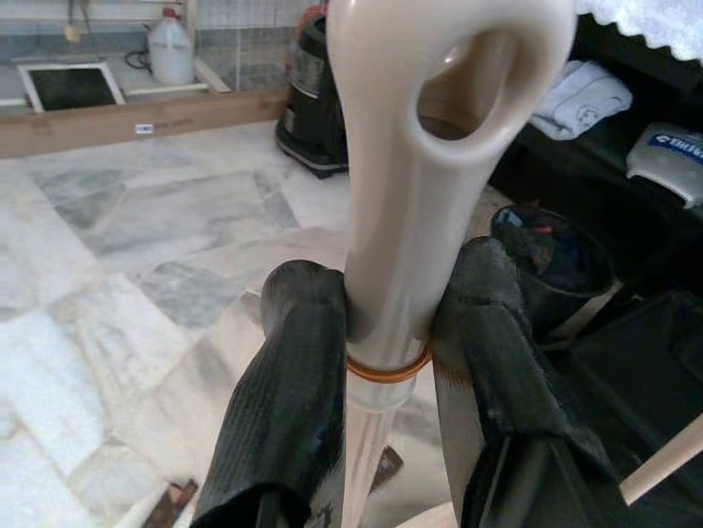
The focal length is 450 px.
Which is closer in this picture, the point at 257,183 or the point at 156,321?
the point at 156,321

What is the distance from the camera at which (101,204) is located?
1.21 meters

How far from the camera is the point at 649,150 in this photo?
97.5cm

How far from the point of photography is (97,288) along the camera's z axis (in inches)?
40.50

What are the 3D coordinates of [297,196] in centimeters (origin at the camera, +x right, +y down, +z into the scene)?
(-17.7, -20.2, 139.7)

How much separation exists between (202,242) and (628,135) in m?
1.08

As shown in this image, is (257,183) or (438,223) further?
(257,183)

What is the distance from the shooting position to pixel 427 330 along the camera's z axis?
96 mm

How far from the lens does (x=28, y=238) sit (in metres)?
1.09

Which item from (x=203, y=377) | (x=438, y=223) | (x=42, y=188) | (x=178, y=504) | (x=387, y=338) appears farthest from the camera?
(x=42, y=188)

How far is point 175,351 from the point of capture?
962 mm

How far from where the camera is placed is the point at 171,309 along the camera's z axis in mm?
1031

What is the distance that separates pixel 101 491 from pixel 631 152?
4.061ft

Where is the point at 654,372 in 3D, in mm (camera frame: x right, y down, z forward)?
(585, 217, 870)

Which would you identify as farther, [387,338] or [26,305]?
[26,305]

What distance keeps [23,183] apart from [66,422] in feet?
2.41

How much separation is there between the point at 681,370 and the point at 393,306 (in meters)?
1.06

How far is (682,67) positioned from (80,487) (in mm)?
1393

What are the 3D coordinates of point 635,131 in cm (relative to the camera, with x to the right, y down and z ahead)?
(66.0, -30.4, 104.9)

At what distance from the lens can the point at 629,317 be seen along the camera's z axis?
0.97 metres

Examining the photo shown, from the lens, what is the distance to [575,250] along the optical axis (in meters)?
1.05

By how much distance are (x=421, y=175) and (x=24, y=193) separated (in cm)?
143.5

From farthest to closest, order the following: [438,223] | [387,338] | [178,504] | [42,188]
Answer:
[42,188], [178,504], [387,338], [438,223]
